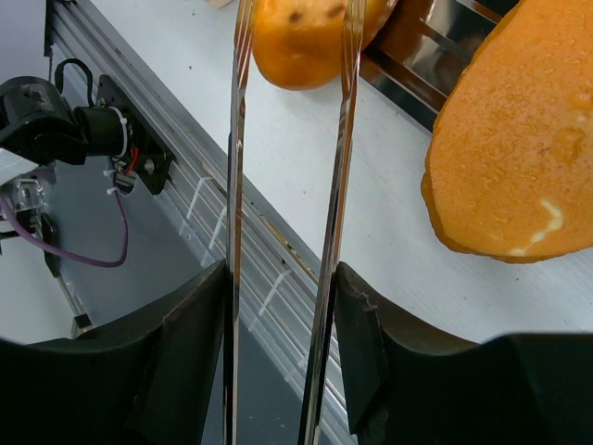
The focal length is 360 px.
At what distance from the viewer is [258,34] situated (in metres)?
0.23

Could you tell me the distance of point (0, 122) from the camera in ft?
1.25

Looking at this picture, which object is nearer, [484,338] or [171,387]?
[171,387]

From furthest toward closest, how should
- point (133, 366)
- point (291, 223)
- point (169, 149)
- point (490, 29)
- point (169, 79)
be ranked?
point (169, 149) > point (169, 79) > point (291, 223) > point (490, 29) > point (133, 366)

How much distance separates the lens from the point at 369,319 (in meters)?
0.09

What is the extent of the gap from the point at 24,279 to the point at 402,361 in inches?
109.10

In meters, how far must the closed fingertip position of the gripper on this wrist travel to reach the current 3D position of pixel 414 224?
0.14

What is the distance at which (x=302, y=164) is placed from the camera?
1.019ft

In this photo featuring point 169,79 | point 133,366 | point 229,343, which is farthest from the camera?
point 169,79

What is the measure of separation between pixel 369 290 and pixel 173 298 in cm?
5.7

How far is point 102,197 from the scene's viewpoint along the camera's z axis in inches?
23.87

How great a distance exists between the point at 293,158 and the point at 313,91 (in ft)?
0.19

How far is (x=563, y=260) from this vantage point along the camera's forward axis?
200 millimetres

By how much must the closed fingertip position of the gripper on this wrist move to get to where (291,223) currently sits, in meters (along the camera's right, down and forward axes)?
(0.001, -0.020, 0.183)

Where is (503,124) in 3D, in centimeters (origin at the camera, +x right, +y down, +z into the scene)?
(8.4, -4.2, 14.5)

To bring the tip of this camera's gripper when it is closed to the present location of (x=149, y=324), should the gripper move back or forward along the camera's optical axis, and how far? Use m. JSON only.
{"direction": "back", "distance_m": 0.067}

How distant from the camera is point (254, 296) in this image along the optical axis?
15.35 inches

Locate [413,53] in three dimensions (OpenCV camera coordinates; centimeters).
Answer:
(7.5, -11.2, 23.2)

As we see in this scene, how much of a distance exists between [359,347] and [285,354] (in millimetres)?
300

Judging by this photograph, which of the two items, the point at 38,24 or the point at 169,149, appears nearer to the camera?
the point at 169,149

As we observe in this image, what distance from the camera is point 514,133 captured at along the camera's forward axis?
0.472 feet

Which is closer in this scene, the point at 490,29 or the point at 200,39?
the point at 490,29

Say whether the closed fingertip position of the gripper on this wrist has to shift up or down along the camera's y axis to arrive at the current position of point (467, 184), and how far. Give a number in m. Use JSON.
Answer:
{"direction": "up", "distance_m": 0.035}

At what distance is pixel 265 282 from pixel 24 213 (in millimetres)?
822

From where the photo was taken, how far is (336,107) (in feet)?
0.91

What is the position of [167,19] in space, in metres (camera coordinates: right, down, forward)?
(-0.144, -0.233, 0.401)

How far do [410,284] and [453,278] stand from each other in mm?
32
